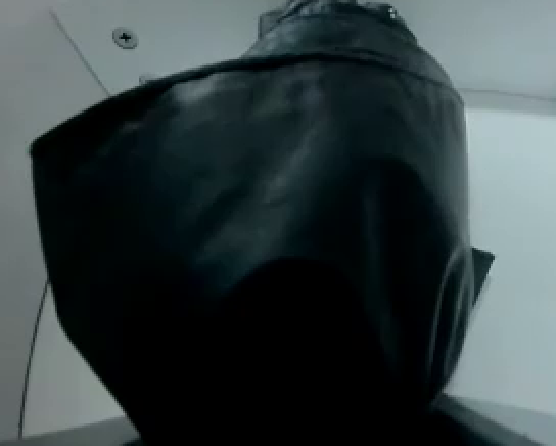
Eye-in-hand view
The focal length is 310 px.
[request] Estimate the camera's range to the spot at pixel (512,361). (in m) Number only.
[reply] 0.094
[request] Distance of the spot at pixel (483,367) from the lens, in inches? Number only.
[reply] 3.8
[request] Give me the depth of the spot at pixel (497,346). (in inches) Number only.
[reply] 3.9
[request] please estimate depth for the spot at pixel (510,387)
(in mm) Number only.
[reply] 90
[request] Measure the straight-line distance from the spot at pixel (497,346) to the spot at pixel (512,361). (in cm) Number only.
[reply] 0.8
